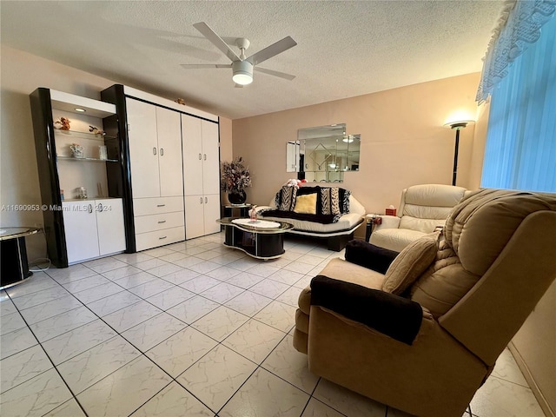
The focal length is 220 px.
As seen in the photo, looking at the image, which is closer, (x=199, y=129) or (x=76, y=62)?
(x=76, y=62)

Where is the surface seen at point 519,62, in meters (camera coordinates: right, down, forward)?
(1.87, -1.13, 1.70)

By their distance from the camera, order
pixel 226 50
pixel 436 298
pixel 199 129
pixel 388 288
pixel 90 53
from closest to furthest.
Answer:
pixel 436 298
pixel 388 288
pixel 226 50
pixel 90 53
pixel 199 129

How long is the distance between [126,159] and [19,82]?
132cm

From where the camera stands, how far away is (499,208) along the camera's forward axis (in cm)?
78

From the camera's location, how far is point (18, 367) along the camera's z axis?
1.29 metres

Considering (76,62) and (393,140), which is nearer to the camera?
(76,62)

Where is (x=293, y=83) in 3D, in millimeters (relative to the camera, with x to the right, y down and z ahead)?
(228, -1870, 3295)

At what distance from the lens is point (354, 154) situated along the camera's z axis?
13.1 feet

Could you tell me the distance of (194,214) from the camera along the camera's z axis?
4105 mm

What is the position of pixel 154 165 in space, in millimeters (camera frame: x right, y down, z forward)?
(-1925, -669, 3416)

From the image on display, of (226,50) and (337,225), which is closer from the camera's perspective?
(226,50)

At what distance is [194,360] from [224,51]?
2.48 metres

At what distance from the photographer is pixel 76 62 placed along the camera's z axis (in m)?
2.83

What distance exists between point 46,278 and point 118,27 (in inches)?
107

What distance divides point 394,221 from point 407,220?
16 centimetres

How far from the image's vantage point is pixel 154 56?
2607 millimetres

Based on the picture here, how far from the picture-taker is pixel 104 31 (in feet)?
7.15

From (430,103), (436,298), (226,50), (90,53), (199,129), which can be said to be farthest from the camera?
(199,129)

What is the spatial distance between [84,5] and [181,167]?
218cm

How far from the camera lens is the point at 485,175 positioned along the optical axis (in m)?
2.42

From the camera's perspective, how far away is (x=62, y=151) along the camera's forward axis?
2.90m

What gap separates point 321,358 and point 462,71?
390 centimetres
